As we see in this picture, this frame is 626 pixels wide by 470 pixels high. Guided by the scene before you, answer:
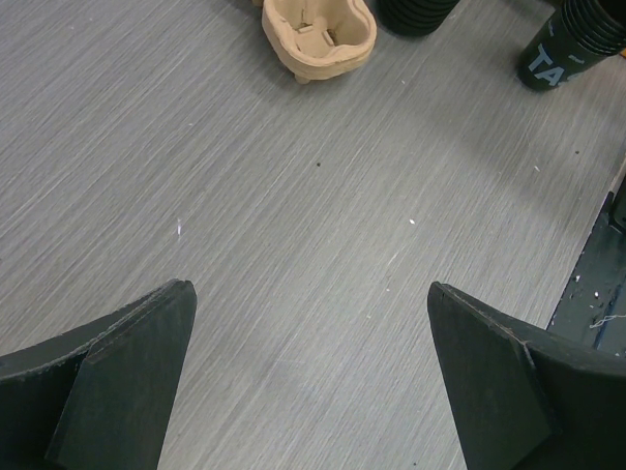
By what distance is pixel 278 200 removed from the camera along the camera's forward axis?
41.7cm

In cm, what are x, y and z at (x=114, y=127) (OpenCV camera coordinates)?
(-19.6, -10.6, 40.3)

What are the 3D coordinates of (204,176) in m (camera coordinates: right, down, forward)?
(-0.108, -0.058, 0.408)

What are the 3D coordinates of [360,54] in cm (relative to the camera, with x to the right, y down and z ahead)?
(4.8, -18.1, 40.7)

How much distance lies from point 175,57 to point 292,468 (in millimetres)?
424

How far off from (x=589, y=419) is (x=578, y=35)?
19.49 inches

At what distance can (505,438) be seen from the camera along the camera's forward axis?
0.09 m

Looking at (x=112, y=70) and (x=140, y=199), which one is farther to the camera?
(x=112, y=70)

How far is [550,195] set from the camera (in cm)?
48.5

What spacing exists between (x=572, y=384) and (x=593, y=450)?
0.033 ft

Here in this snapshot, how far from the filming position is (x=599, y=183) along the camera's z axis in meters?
0.50

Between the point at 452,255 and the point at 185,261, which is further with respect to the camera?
the point at 452,255

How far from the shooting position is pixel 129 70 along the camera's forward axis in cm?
42.1

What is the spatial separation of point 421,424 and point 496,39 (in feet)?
1.59

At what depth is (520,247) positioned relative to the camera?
458 mm

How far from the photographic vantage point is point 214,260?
38.9 centimetres

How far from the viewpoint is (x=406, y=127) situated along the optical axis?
1.536ft

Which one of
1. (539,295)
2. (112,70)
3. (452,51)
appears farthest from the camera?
(452,51)

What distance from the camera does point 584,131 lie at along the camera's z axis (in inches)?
20.52

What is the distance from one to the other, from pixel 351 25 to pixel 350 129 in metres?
0.11

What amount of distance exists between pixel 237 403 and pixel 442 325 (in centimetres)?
28.0

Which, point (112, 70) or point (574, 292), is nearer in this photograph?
point (112, 70)

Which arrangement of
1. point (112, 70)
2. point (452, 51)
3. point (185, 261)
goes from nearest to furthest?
point (185, 261)
point (112, 70)
point (452, 51)
